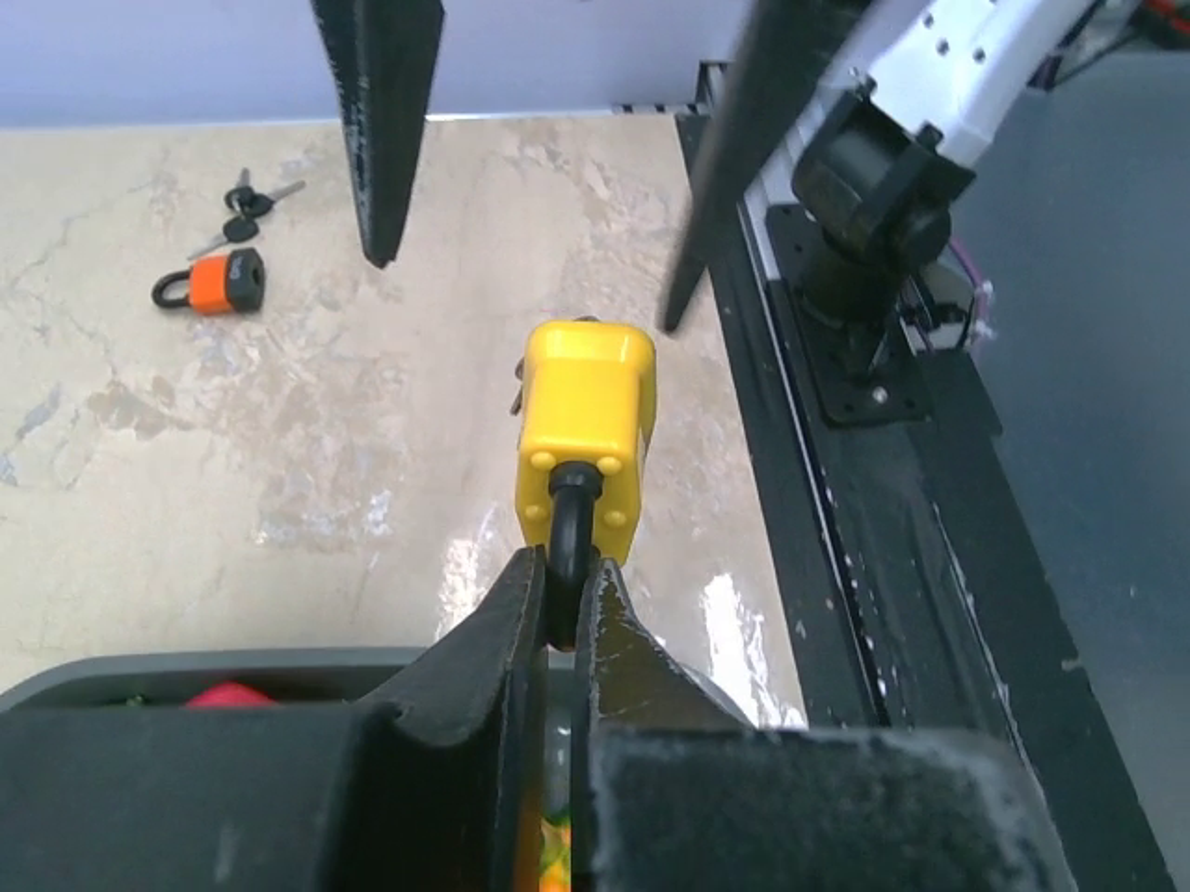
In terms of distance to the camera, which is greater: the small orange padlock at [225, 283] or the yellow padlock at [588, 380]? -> the small orange padlock
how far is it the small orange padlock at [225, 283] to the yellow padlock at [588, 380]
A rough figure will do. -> roughly 43 centimeters
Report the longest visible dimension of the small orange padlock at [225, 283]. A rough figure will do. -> roughly 8 centimeters
